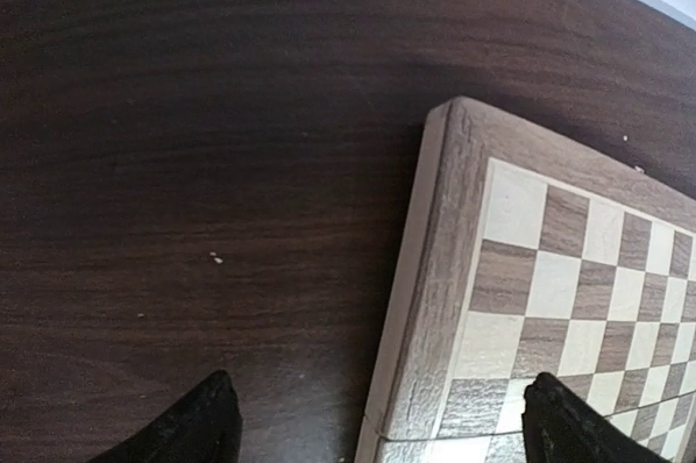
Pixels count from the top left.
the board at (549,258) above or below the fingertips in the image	above
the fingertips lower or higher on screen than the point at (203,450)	higher
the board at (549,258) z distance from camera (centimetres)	16.4
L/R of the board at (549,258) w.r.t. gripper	right
